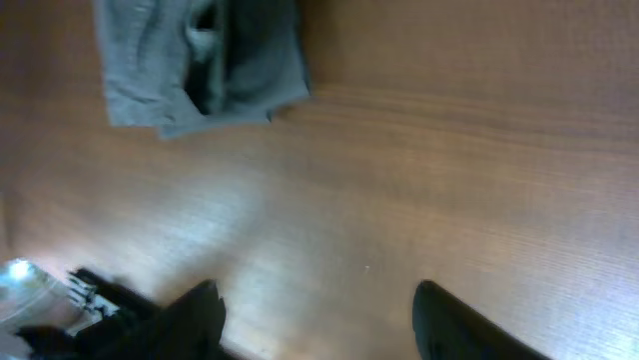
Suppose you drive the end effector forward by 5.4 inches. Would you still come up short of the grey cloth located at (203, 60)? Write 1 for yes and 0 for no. 1
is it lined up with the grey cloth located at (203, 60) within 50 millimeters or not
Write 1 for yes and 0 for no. 0
